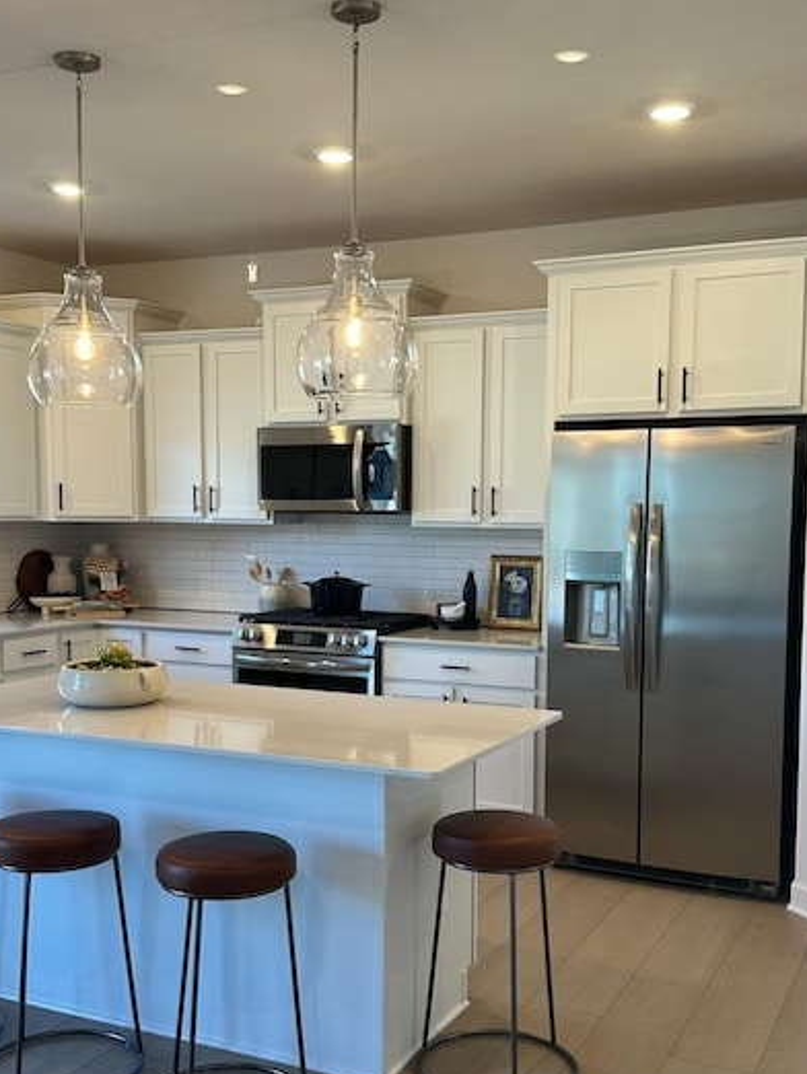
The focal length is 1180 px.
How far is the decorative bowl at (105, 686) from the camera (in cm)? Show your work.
Opposite edges: (57, 686), (167, 686)
True span: about 32.2 cm
Span in pixels = 167 - 57 = 110 px
Depth = focal length * true span / span in pixels = 1180 * 32.2 / 110 = 345.4 cm
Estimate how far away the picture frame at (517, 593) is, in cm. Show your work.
Opposite edges: (514, 555), (514, 629)
True span: about 35.2 cm
Span in pixels = 629 - 555 = 74 px
Depth = focal length * true span / span in pixels = 1180 * 35.2 / 74 = 561.3 cm
